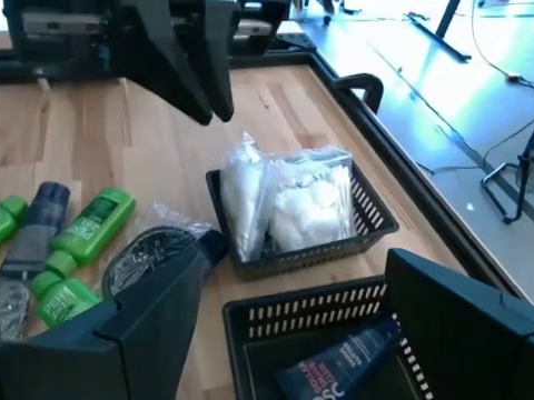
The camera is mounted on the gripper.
- Should the gripper go up or down in the frame to retreat from the blue tube seen at (324, 377)?
= up
- Looking at the picture, is the blue tube seen at (324, 377) to the right or to the left of the fingertips?
= right
